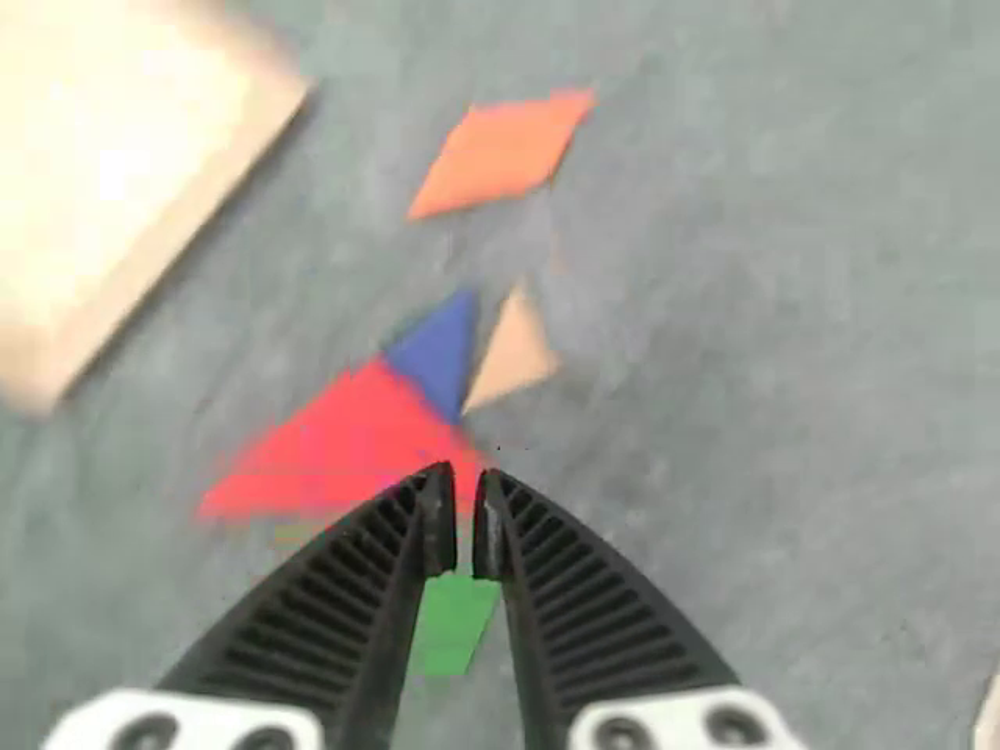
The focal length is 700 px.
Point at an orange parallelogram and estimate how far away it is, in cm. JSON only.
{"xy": [500, 149], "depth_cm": 23.0}
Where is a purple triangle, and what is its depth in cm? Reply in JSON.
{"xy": [439, 349], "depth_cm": 22.7}
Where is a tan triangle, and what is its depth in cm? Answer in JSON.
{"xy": [514, 357], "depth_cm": 24.0}
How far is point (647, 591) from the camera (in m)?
0.096
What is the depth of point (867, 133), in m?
0.290
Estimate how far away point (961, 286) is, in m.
0.313
